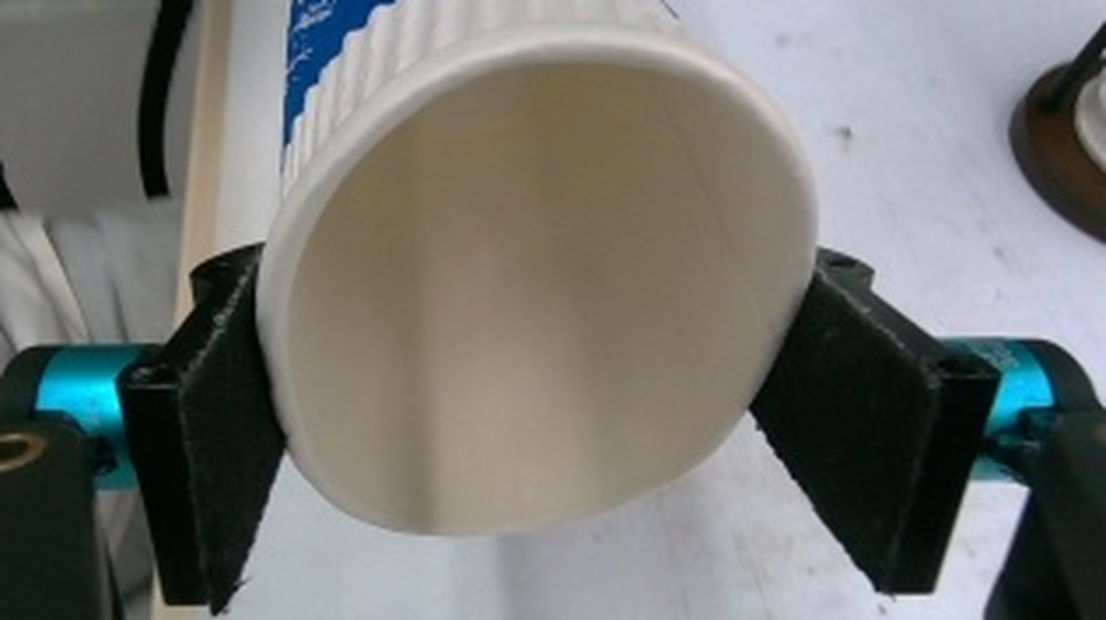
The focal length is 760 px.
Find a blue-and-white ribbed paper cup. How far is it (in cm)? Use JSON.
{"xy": [453, 383], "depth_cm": 11.4}
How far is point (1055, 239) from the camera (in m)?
0.29
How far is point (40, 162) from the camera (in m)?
1.16
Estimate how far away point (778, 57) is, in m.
0.34
